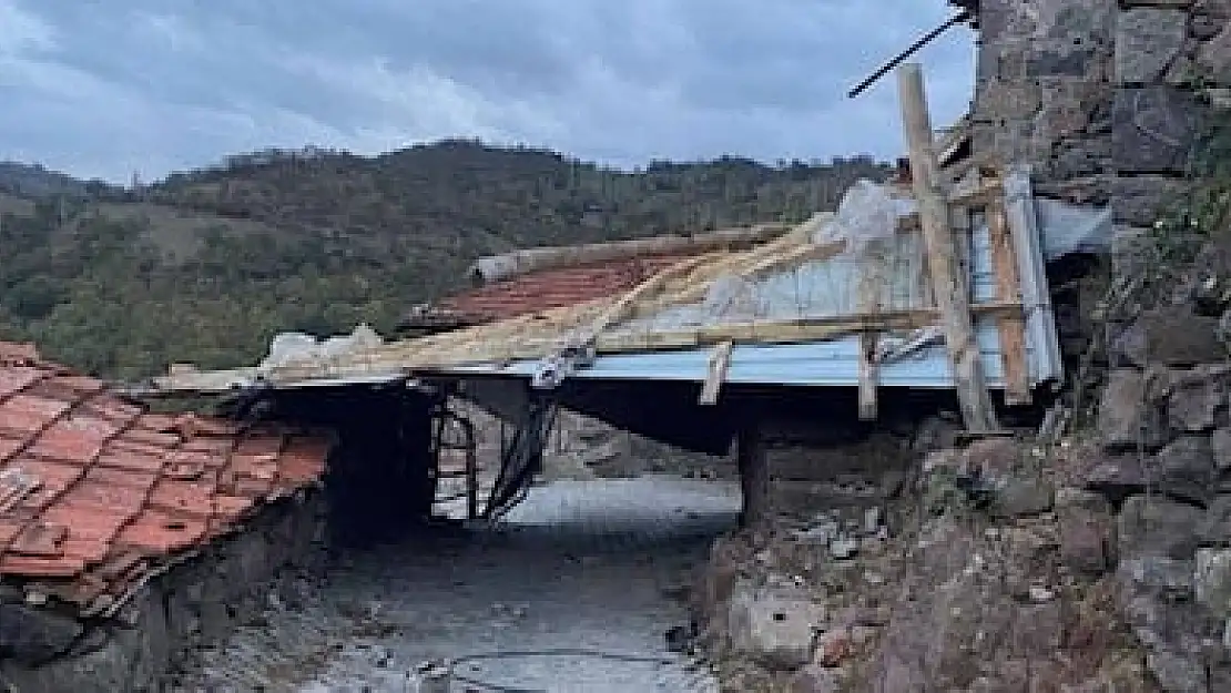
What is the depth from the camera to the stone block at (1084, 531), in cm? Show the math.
Opposite edges: (1082, 489), (1082, 574)
Physical size across the line of sight ≈ 35.0 cm
Size in pixels = 574 - 489 = 85 px
Focal length ≈ 1530 px
Distance from the camera = focal length · physical size / size in pixels = 1530 · 35.0 / 85 = 630.0 cm
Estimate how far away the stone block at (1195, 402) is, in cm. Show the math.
Opposite edges: (1199, 368), (1199, 431)
Physical size across the line of sight ≈ 23.1 cm
Size in pixels = 431 - 368 = 63 px
Distance from the camera = focal length · physical size / size in pixels = 1530 · 23.1 / 63 = 561.0 cm
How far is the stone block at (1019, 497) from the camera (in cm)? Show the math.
Opposite edges: (993, 503), (1053, 498)
Physical size across the line of sight ≈ 27.0 cm
Size in pixels = √((1053 - 993)² + (503 - 498)²) = 60 px
Distance from the camera = focal length · physical size / size in pixels = 1530 · 27.0 / 60 = 688.5 cm
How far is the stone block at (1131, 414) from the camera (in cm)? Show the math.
Opposite edges: (1131, 369), (1131, 449)
Physical size across the line of sight ≈ 32.0 cm
Size in pixels = 449 - 369 = 80 px
Distance from the camera = focal length · physical size / size in pixels = 1530 · 32.0 / 80 = 612.0 cm
